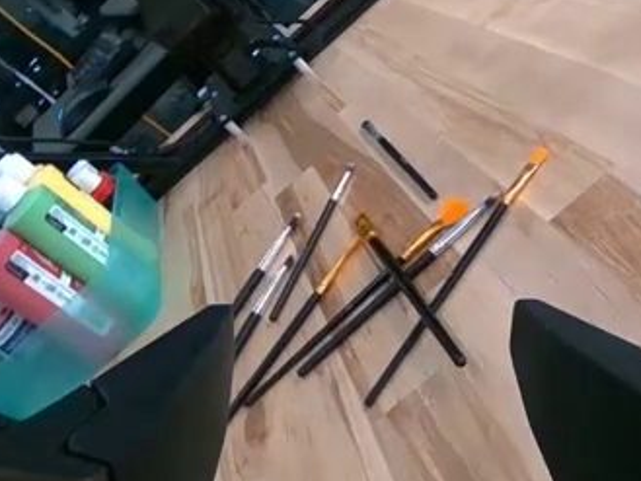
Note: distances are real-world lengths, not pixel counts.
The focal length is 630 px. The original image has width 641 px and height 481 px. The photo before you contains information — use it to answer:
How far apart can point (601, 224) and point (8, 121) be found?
391.4 centimetres

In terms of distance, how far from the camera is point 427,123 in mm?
461

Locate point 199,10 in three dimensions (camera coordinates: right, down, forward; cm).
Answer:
(-12.6, -24.0, 64.9)

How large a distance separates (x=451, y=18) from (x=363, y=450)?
39.7 centimetres

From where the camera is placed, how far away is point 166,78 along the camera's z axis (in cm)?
111.9

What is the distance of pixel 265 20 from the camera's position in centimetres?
75.2

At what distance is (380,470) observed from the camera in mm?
291

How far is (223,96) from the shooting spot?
0.767 m

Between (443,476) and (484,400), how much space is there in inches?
1.44

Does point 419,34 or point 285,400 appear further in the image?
point 419,34

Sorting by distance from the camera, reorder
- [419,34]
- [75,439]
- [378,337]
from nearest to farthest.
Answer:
1. [75,439]
2. [378,337]
3. [419,34]

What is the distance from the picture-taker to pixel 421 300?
0.337 meters

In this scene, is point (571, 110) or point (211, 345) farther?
point (571, 110)

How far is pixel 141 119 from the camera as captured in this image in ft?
3.744

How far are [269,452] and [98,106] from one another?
91.5cm

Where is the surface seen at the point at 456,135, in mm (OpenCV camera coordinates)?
(93, -72, 426)

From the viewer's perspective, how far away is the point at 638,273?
267mm

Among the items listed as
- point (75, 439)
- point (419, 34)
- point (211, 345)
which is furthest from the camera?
point (419, 34)

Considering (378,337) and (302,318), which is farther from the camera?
(302,318)

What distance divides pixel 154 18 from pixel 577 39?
424 millimetres

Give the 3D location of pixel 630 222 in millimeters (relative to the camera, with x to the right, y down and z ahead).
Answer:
(141, -8, 285)

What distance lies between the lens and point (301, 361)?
38.1 centimetres

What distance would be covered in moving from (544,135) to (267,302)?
0.698ft
